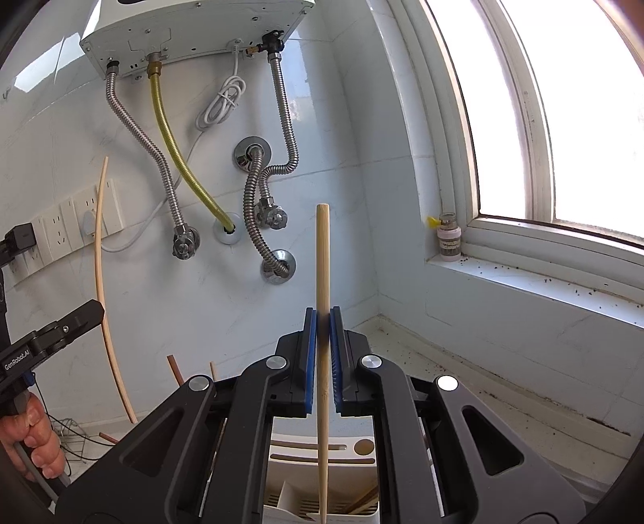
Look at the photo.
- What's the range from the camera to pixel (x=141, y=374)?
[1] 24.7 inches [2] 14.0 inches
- 2
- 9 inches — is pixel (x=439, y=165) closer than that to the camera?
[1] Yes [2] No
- 2
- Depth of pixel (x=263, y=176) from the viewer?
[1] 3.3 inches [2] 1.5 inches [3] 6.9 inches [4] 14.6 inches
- 4
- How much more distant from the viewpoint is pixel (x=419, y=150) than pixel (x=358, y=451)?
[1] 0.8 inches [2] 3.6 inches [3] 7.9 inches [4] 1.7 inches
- 3
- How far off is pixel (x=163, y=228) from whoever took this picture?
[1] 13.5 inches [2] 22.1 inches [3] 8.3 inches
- 1
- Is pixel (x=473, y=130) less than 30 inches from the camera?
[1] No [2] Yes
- 2
